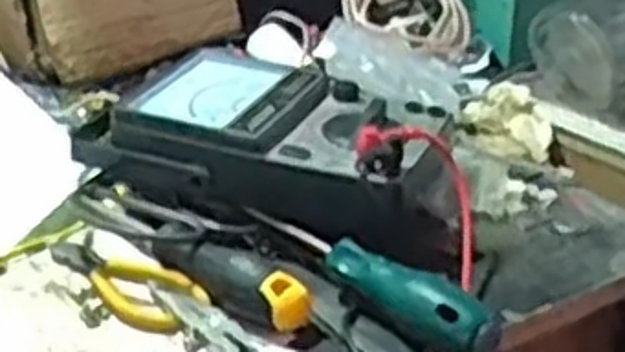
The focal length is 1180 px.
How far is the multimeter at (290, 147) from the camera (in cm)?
65.9
